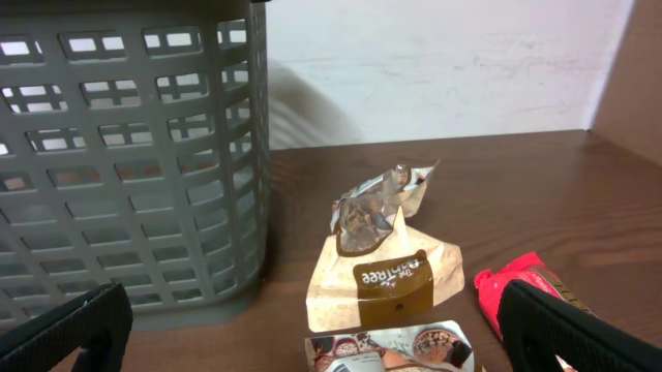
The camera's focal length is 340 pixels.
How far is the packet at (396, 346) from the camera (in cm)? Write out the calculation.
Real span ≈ 13.0 cm
Edges: (305, 346), (471, 346)
Apparent span = 471 - 305 = 166 px
Depth = focal length × real span / apparent span = 340 × 13.0 / 166 = 26.6 cm
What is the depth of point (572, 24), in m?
0.550
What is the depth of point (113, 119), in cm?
17.2
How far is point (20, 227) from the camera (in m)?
0.198
